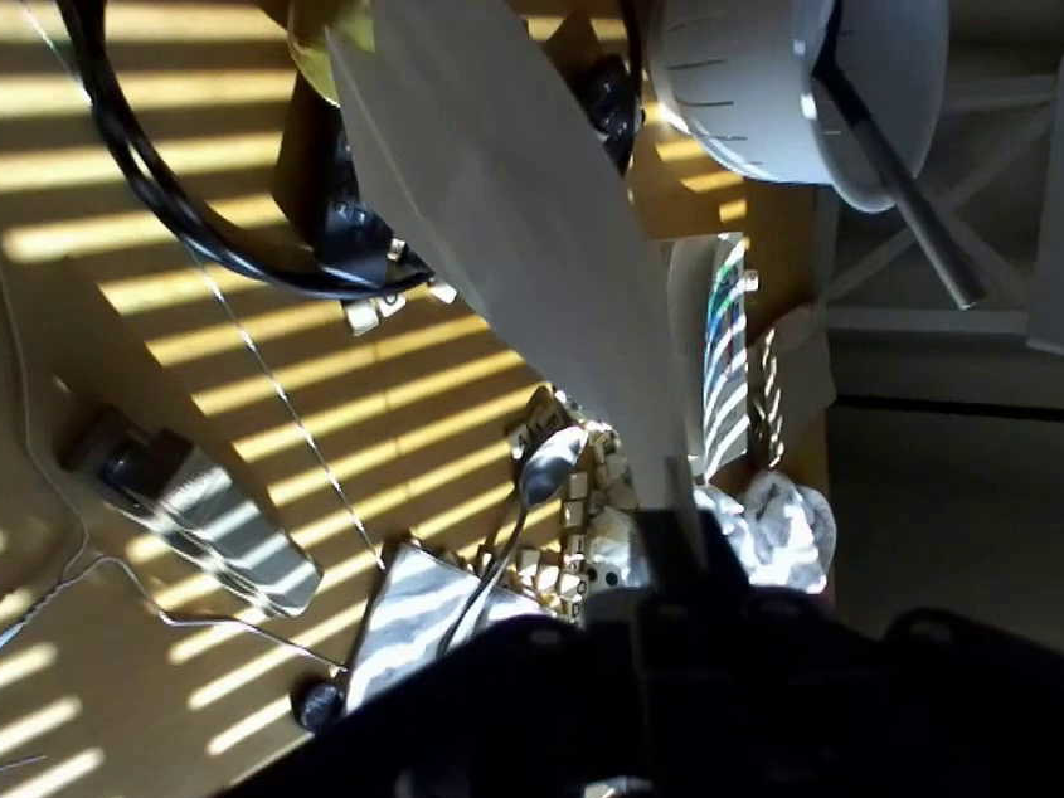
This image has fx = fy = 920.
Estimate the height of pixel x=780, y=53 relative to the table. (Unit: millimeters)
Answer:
It's 126 mm up.
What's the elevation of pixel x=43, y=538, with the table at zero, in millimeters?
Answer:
Its height is 0 mm.
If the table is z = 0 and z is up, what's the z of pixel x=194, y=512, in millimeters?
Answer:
Its height is 59 mm.
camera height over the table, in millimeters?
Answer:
It's 439 mm up.
